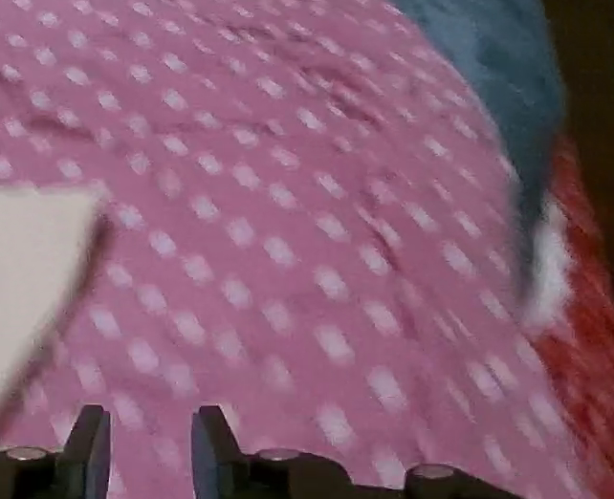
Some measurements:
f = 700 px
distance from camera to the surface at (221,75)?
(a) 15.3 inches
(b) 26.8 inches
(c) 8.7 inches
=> a
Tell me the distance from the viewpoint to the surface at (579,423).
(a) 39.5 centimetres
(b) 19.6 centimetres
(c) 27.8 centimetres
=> a
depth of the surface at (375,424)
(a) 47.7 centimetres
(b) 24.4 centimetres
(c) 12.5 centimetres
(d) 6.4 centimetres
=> b
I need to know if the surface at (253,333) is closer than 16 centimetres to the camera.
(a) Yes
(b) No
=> b
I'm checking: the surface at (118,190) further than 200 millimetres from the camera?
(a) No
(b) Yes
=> b
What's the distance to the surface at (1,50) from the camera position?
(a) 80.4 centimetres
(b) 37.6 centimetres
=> b
